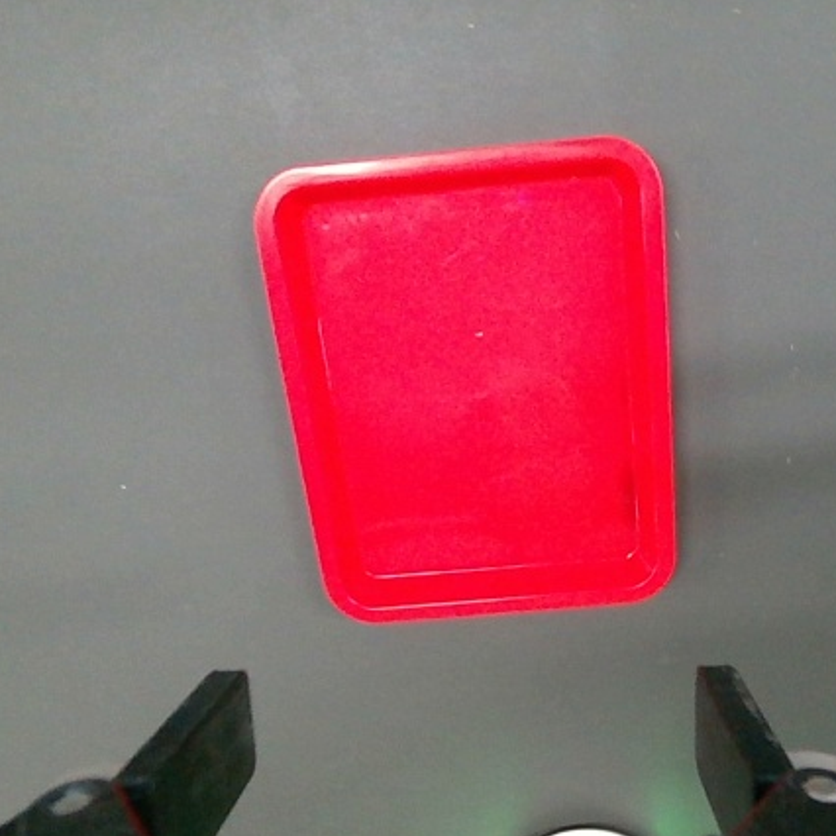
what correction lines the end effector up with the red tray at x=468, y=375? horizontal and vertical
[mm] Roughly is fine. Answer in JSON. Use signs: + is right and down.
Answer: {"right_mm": -31, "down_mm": -67}
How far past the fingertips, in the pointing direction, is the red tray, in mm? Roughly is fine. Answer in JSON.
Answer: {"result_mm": 391}
